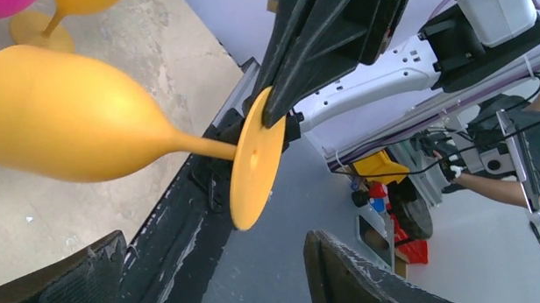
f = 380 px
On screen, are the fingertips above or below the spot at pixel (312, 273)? Above.
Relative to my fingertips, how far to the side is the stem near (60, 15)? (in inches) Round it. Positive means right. -8
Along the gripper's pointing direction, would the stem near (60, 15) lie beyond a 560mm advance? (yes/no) No.
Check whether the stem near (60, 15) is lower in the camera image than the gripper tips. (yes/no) No.
